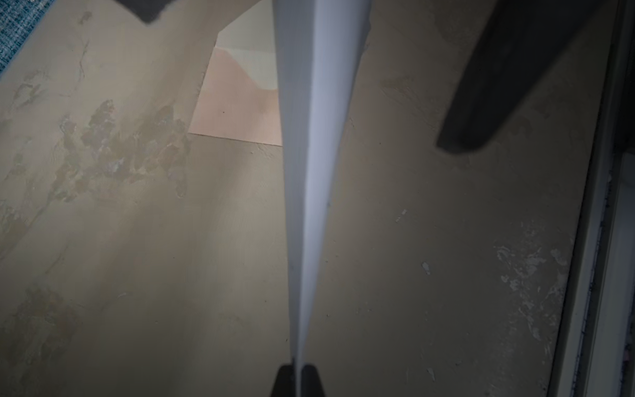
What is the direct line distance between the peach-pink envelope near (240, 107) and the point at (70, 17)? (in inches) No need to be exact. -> about 12 inches
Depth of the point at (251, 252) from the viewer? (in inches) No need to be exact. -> about 14 inches
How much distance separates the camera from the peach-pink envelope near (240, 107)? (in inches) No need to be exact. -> about 16 inches
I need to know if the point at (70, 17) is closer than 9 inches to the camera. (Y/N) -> N
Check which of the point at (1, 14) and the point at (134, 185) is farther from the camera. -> the point at (1, 14)
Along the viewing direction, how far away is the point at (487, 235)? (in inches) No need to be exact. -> about 13 inches
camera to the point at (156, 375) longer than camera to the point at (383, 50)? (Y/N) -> N
